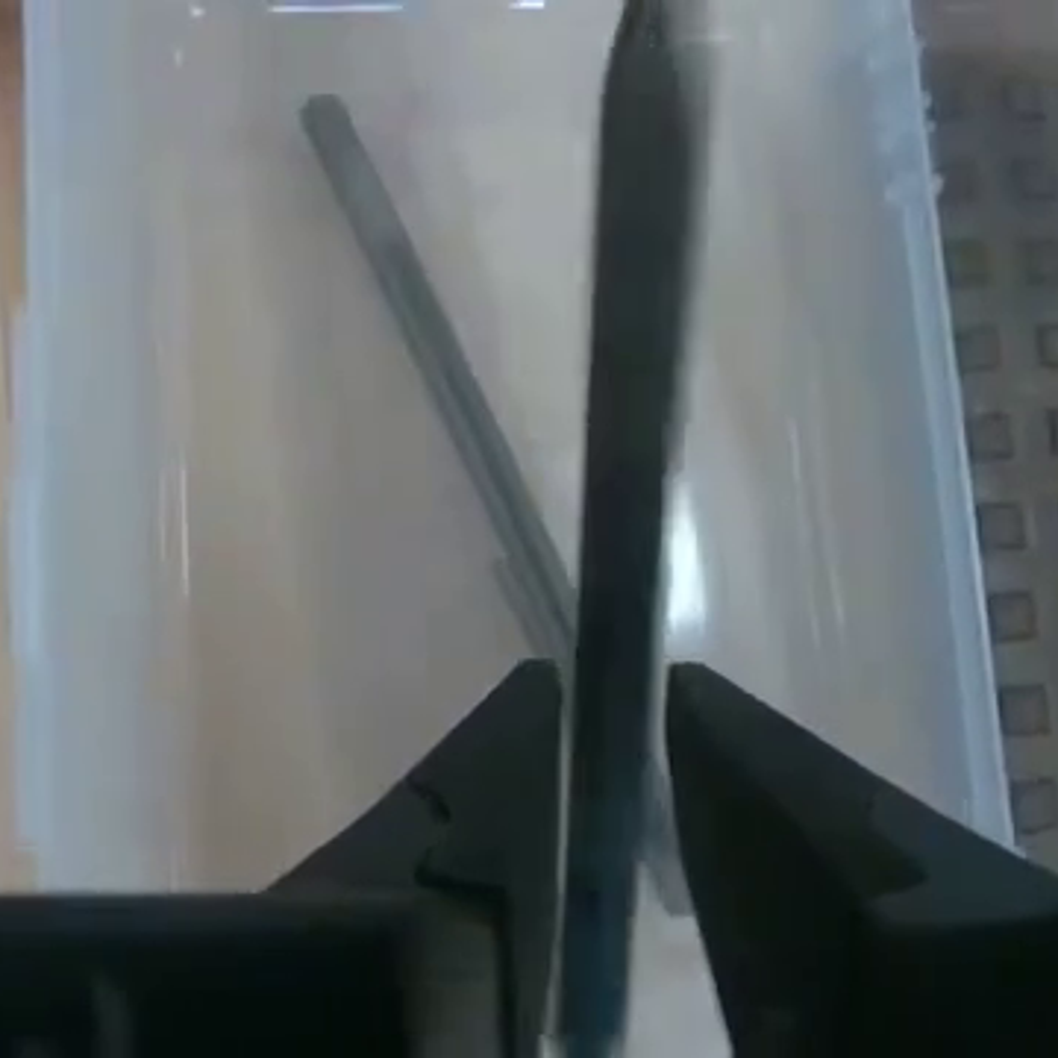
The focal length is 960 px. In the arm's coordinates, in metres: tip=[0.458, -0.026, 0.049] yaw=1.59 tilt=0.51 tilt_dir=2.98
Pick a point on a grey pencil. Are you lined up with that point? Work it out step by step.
Grey pencil: at (459, 404)
Spot straight below the gripper: (616, 697)
Error right in the picture ~ -0.016 m
Error up in the picture ~ 0.048 m
Picture right, in the arm's axes = (cos(yaw), sin(yaw)) = (cos(1.59), sin(1.59)) = (-0.019, 1.000)
Picture up, in the arm's axes = (-sin(yaw), cos(yaw)) = (-1.000, -0.019)
Move = error right * picture right + error up * picture up = -0.016 * (-0.019, 1.000) + 0.048 * (-1.000, -0.019) = (-0.048, -0.017) m
Goal = tip + move = (0.458, -0.026) + (-0.048, -0.017) = (0.410, -0.043) m
Distance to move = sqrt((-0.048)**2 + (-0.017)**2) = 0.051 m
Lined up (within 0.02 m)? 0.051 >= 0.02, so no
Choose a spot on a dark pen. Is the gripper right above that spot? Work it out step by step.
Dark pen: at (627, 442)
Spot straight below the gripper: (616, 697)
Error right in the picture ~ -0.003 m
Error up in the picture ~ 0.025 m
Picture right, in the arm's axes = (cos(yaw), sin(yaw)) = (cos(1.59), sin(1.59)) = (-0.019, 1.000)
Picture up, in the arm's axes = (-sin(yaw), cos(yaw)) = (-1.000, -0.019)
Move = error right * picture right + error up * picture up = -0.003 * (-0.019, 1.000) + 0.025 * (-1.000, -0.019) = (-0.025, -0.003) m
Goal = tip + move = (0.458, -0.026) + (-0.025, -0.003) = (0.433, -0.029) m
Distance to move = sqrt((-0.025)**2 + (-0.003)**2) = 0.025 m
Lined up (within 0.02 m)? 0.025 >= 0.02, so no
